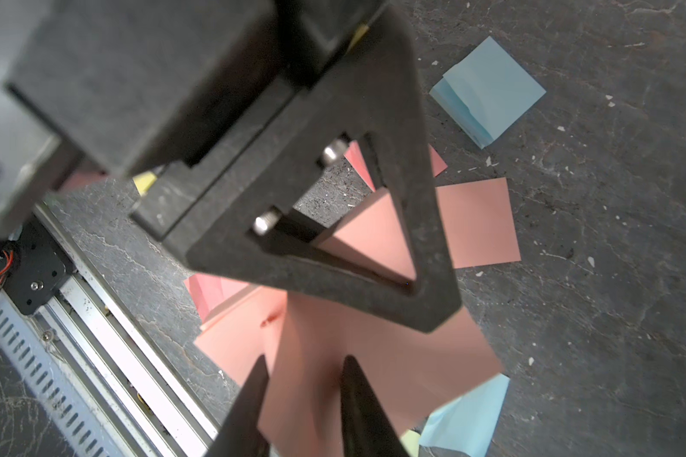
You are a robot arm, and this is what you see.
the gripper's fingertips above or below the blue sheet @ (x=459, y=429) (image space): above
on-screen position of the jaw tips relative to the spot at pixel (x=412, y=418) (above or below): above
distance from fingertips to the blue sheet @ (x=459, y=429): 27cm
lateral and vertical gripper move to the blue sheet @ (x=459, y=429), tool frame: right: 14cm; down: 21cm
